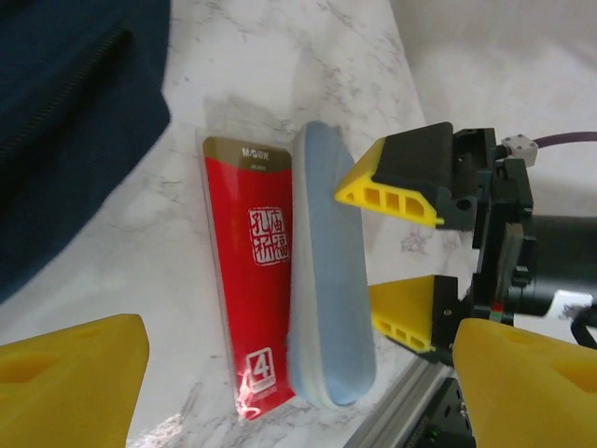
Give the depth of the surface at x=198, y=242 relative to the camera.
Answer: 20.5 cm
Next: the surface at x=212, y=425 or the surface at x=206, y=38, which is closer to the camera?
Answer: the surface at x=212, y=425
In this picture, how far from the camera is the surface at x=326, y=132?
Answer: 23.1 cm
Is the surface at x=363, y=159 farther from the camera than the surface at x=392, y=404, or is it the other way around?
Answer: the surface at x=392, y=404
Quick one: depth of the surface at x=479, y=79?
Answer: 49.7 cm
